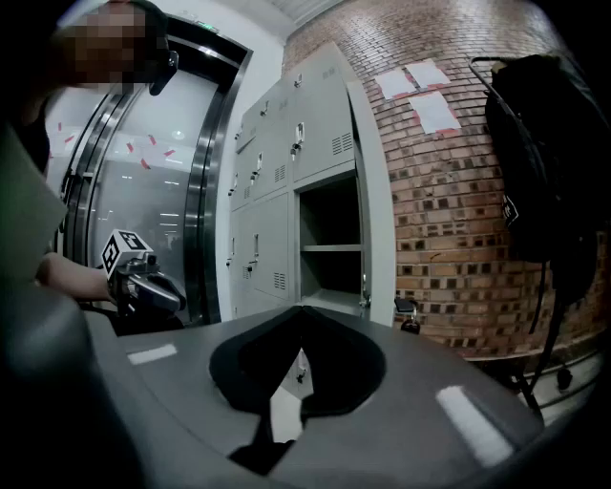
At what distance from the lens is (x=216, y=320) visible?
786mm

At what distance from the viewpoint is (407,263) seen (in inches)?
23.62

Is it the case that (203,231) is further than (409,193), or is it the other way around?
(203,231)

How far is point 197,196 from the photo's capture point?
878 mm

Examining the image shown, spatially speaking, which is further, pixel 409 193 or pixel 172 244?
pixel 172 244

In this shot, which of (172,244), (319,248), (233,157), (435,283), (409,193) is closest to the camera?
(319,248)

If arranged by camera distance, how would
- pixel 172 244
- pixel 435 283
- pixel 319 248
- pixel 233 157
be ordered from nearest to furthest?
pixel 319 248 < pixel 435 283 < pixel 172 244 < pixel 233 157

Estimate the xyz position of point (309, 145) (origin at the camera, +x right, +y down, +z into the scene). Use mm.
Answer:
(15, -351, 470)

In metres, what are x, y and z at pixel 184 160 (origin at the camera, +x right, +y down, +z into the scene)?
(-0.907, -0.605, 0.806)

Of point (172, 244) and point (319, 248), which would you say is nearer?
point (319, 248)

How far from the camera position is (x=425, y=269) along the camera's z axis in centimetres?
54.5

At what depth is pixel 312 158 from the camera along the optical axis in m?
0.461

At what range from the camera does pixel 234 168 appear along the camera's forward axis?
2.960 ft

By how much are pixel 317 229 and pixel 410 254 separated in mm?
457

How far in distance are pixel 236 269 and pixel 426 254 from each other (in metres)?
1.008

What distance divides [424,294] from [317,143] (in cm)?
78.5

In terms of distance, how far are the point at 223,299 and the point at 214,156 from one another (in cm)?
97.7

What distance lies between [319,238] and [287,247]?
0.478 feet

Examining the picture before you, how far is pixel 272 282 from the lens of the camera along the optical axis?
1.913ft

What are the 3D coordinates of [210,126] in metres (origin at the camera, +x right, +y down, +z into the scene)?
(-0.810, -0.980, 0.896)

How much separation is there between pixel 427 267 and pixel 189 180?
1.549 meters

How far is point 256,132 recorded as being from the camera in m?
0.733

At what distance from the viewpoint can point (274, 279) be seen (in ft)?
1.882
